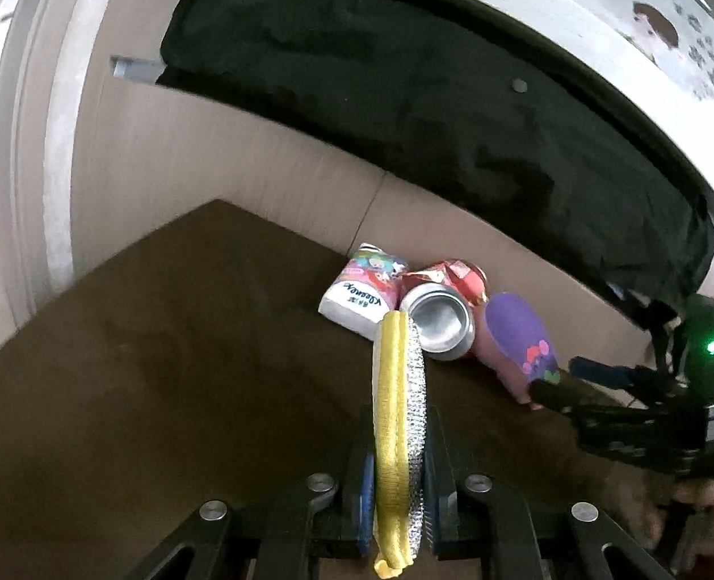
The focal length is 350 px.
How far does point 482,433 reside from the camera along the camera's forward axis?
23.0cm

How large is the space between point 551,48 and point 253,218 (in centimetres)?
33.3

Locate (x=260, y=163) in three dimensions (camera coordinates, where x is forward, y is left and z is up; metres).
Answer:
(0.346, 0.104, 0.136)

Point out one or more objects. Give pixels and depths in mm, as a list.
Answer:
- cardboard wall (259, 167): 348 mm
- brown tabletop (141, 382): 161 mm
- purple eggplant-shaped sponge (520, 345): 265 mm
- tissue pack (358, 297): 266 mm
- red drink can (440, 316): 266 mm

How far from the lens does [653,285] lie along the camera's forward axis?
280 millimetres

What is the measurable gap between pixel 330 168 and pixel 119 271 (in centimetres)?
21.6

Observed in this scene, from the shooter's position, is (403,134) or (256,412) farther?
(403,134)

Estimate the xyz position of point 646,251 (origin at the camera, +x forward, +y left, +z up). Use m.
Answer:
(0.269, -0.296, 0.050)

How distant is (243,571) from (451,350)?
0.234 metres

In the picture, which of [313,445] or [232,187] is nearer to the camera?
[313,445]

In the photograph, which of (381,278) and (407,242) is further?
(407,242)

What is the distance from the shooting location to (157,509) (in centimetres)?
11.4

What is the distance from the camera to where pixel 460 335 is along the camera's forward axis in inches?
10.33

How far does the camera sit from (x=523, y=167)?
267mm

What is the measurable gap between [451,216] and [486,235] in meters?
0.040

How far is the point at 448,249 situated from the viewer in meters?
0.342

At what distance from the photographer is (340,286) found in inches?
10.66

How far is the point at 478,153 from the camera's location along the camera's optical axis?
0.272 m
